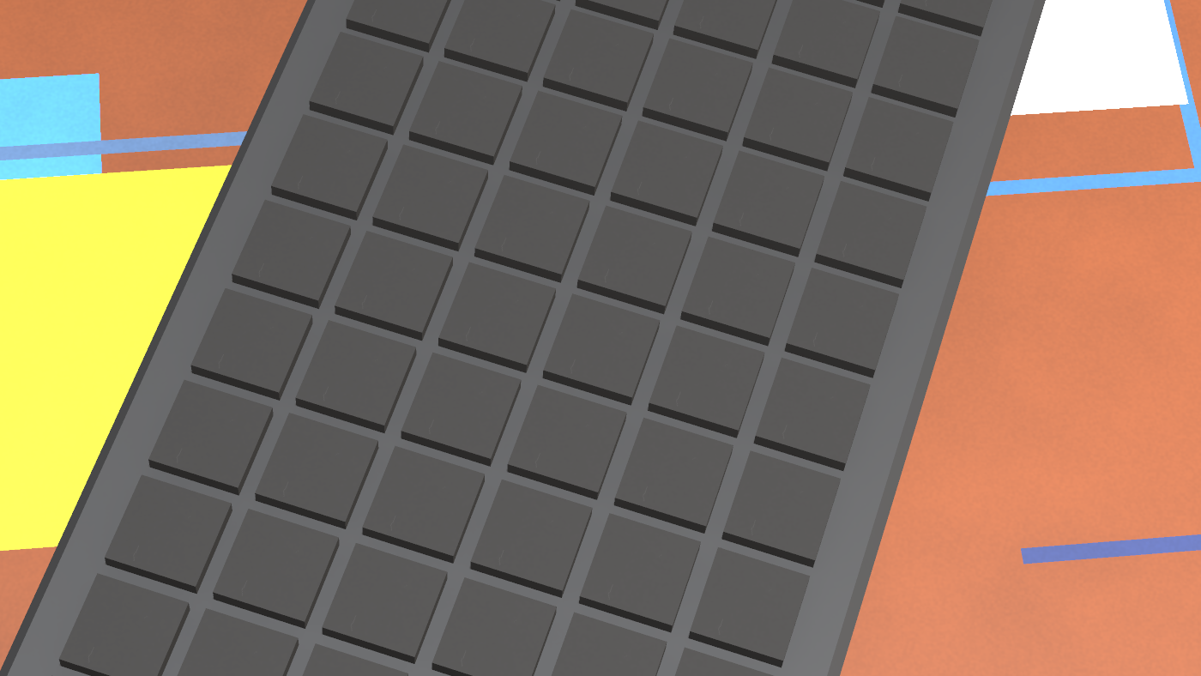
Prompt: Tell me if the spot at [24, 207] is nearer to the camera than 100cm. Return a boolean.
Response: true

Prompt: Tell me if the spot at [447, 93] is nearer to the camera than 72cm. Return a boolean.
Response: true

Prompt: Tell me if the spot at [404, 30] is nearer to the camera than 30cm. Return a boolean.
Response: false

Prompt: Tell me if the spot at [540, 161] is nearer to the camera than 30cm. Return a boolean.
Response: false

